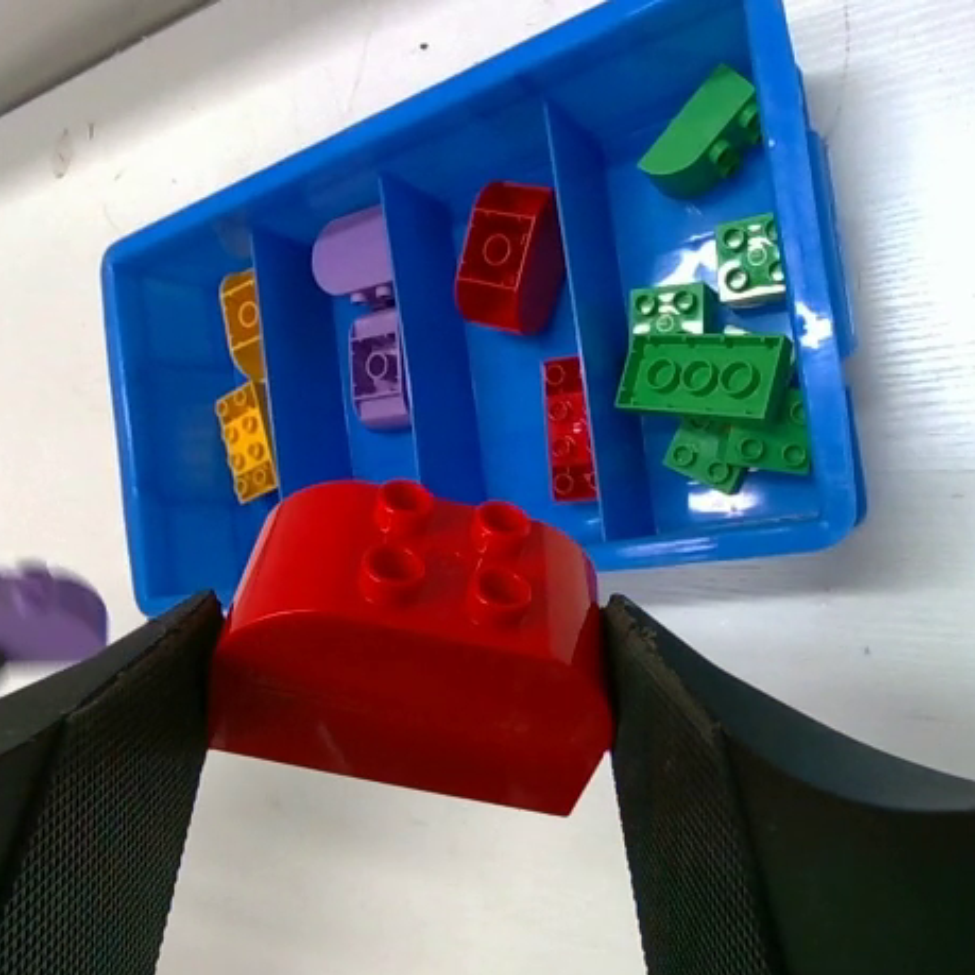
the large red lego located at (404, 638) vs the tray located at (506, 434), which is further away The tray.
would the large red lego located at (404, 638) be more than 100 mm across No.
